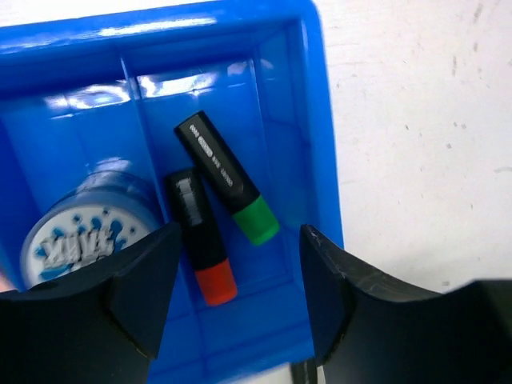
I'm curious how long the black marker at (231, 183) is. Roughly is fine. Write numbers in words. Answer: ten centimetres
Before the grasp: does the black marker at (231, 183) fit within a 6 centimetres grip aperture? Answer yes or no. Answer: yes
